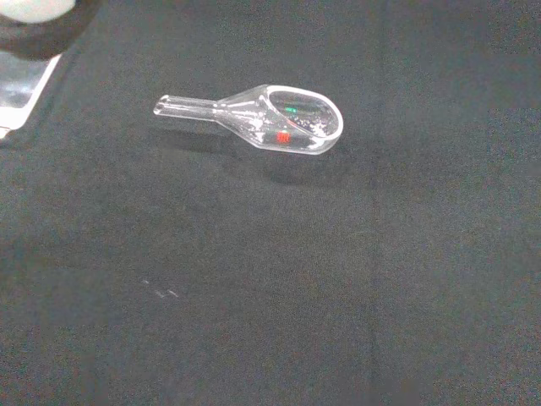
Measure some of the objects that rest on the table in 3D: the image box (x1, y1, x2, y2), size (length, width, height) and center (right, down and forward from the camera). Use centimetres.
clear glass weighing funnel: [154, 85, 343, 155], [10.6, 3.1, 2.7], [-1.2, -5.1, 29.8] cm

